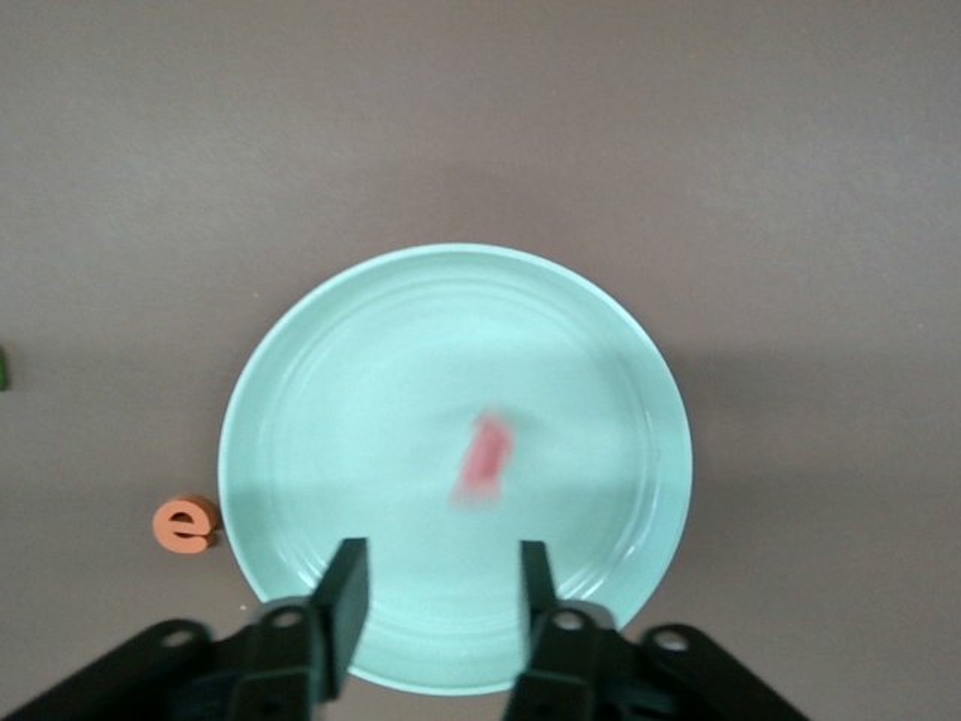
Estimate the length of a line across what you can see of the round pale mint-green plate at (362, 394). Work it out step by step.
Actual size: about 19.7 cm
Opposite edges: (245, 574), (659, 354)
Size in pixels = sqrt((659 - 245)^2 + (574 - 354)^2) = 469 px
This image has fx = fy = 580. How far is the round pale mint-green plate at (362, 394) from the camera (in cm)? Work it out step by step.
Depth = focal length * actual size / size in pixels = 580 * 19.7 / 469 = 24.4 cm
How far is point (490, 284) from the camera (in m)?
0.244
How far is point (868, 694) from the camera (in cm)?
29.9
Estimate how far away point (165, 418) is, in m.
0.260
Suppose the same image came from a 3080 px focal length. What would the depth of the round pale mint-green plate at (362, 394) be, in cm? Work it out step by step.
Depth = focal length * actual size / size in pixels = 3080 * 19.7 / 469 = 129.4 cm
